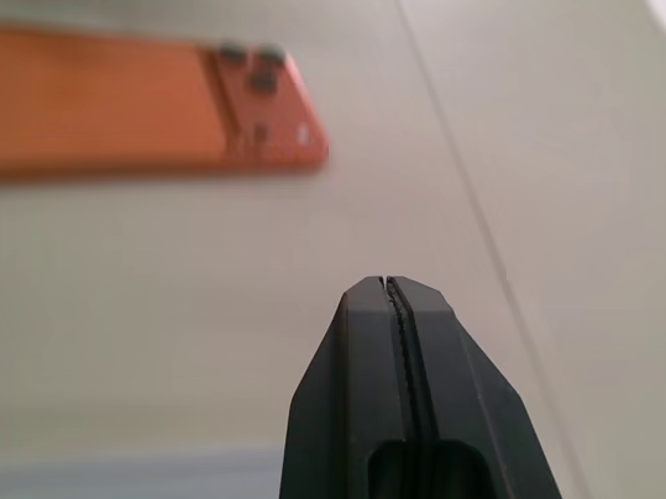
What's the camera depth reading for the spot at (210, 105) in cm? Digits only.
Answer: 22.6
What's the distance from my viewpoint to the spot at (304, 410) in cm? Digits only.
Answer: 6.6
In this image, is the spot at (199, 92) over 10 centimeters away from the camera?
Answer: Yes
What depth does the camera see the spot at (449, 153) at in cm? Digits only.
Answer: 29.6
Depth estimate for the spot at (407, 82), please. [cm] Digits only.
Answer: 32.4
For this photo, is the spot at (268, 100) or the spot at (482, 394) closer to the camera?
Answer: spot at (482, 394)
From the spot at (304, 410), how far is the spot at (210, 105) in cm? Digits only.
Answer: 19.0
